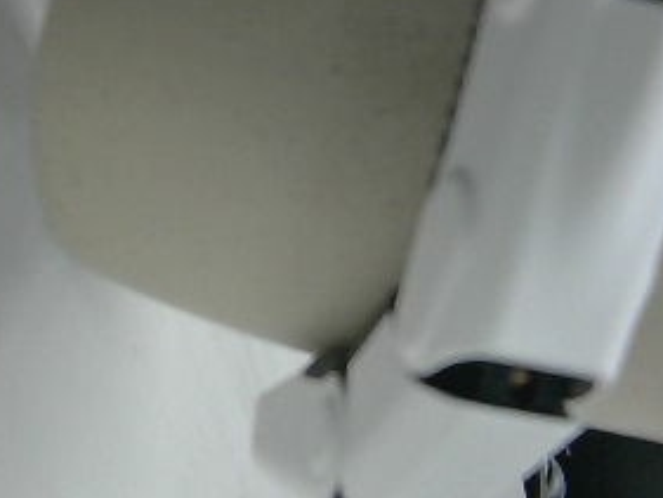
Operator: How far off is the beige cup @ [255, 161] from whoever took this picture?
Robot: About 10.8 cm
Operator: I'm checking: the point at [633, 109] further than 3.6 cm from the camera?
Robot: Yep
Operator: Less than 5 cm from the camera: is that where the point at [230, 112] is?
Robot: Nope
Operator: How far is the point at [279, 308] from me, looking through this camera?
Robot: About 11.7 cm
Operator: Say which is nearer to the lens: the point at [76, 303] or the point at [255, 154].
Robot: The point at [255, 154]
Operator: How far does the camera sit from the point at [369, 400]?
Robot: About 10.3 cm
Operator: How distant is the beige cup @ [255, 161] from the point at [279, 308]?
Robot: About 1.7 cm
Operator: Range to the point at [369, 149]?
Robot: About 10.4 cm
